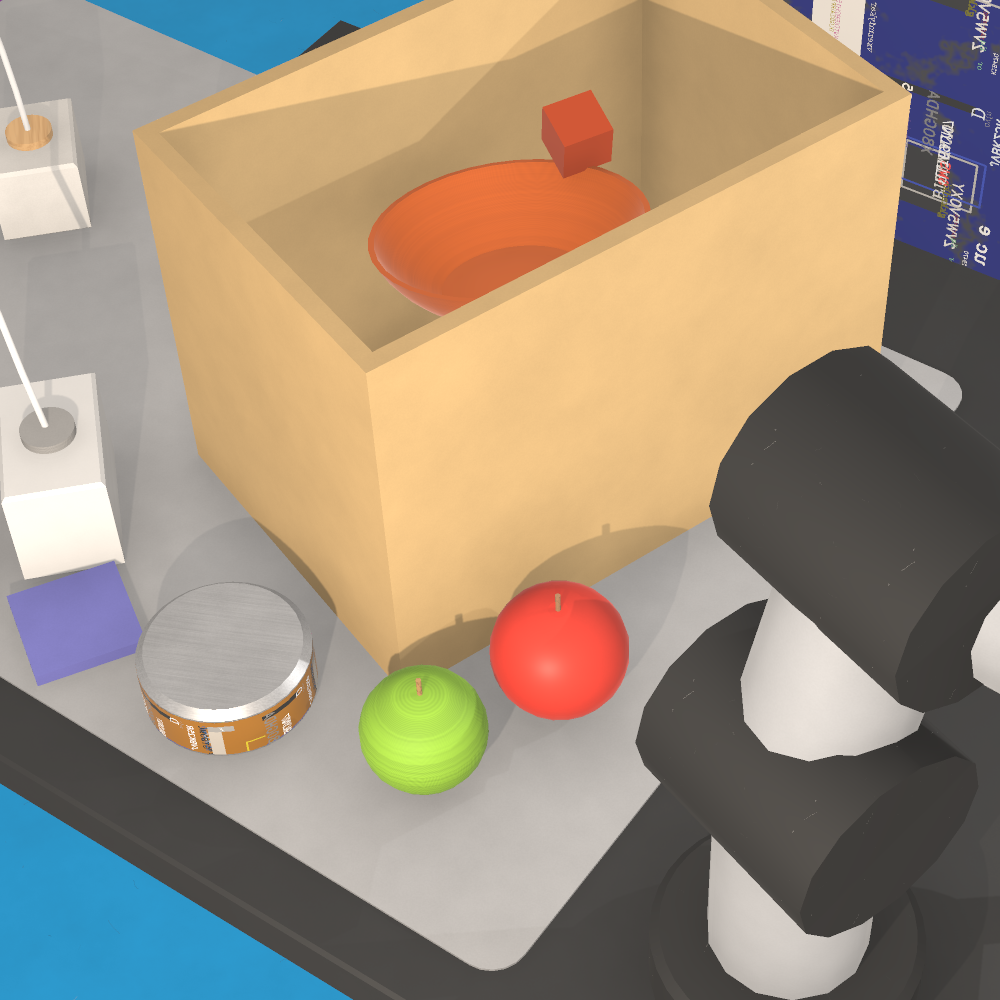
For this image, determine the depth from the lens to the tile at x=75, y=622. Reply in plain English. Close to 112.4 cm.
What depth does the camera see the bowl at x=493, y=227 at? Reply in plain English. Roughly 115.1 cm from the viewpoint.
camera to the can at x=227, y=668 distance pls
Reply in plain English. Looks like 106.5 cm.
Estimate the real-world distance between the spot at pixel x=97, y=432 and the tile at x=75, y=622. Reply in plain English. Somewhere around 9.6 cm.
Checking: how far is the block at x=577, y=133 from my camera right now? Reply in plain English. Roughly 111.7 cm.
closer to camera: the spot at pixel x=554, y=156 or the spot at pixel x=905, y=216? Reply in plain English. That's the spot at pixel x=554, y=156.
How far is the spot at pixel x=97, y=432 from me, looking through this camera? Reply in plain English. It's about 113.6 cm away.
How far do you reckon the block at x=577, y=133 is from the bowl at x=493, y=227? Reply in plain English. It comes to 6.8 cm.
